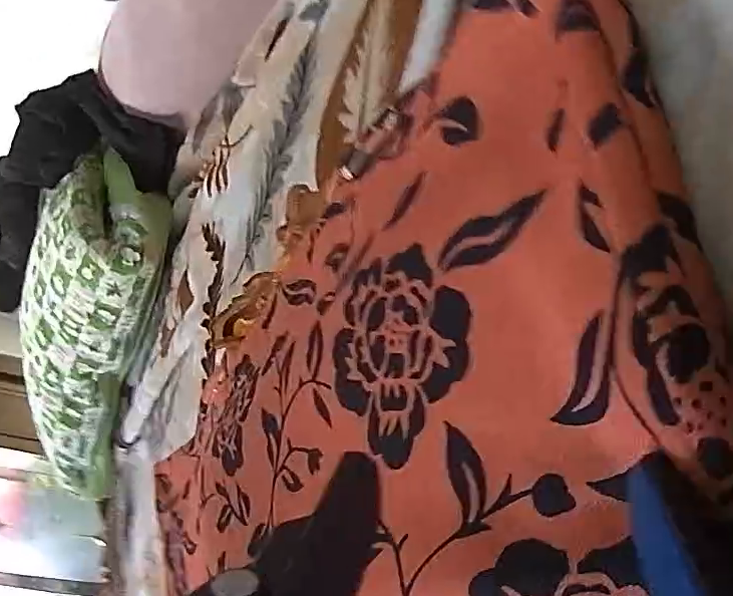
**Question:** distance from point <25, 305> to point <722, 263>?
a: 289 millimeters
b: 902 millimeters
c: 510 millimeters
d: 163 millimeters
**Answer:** b

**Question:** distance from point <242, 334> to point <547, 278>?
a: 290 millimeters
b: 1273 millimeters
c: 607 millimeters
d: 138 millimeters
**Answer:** a

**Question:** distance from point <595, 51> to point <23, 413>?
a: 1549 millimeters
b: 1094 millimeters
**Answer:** a

